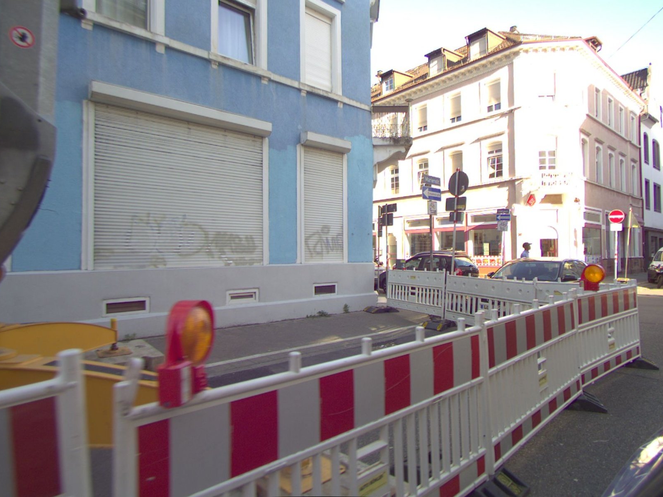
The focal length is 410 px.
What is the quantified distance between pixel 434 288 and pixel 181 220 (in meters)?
5.42

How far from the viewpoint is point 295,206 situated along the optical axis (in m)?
9.17

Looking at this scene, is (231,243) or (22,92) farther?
(231,243)

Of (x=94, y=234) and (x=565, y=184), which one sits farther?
(x=565, y=184)

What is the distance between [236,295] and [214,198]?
188 cm

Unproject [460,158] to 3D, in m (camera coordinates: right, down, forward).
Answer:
(7.47, -5.07, 23.99)

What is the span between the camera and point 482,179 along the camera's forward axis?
22.8 metres

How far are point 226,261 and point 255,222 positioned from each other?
39.6 inches

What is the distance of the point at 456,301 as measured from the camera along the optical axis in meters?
8.52

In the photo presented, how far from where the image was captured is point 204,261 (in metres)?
7.69

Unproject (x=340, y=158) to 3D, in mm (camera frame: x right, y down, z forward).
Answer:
(221, -2104, 10007)

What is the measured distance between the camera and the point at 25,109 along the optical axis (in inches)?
110

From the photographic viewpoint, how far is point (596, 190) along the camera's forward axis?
2264 centimetres

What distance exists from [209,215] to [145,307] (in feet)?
6.49

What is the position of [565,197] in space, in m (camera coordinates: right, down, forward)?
(11.68, -2.45, 20.85)

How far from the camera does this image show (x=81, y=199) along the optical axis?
20.9 ft

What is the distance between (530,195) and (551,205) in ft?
3.92

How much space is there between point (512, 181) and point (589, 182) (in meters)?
4.27

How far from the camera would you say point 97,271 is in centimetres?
649

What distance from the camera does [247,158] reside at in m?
8.31

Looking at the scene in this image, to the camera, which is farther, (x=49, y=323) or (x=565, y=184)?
(x=565, y=184)

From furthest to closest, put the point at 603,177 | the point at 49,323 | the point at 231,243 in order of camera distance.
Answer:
the point at 603,177, the point at 231,243, the point at 49,323

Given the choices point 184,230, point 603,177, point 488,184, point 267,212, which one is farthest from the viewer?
point 603,177
